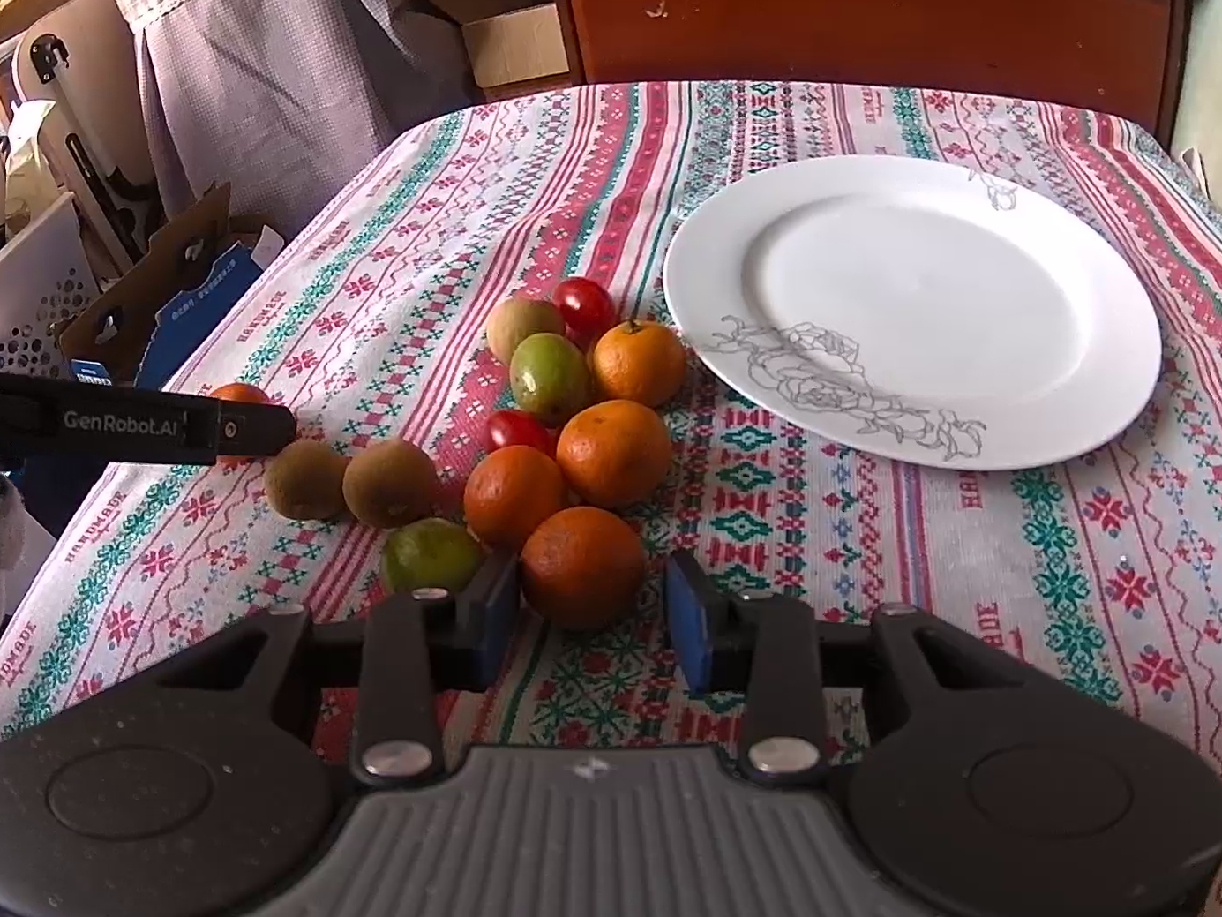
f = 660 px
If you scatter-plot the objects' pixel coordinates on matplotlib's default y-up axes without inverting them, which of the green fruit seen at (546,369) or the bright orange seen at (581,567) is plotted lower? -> The green fruit.
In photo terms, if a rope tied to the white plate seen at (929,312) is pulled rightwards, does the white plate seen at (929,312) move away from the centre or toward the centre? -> Away from the centre.
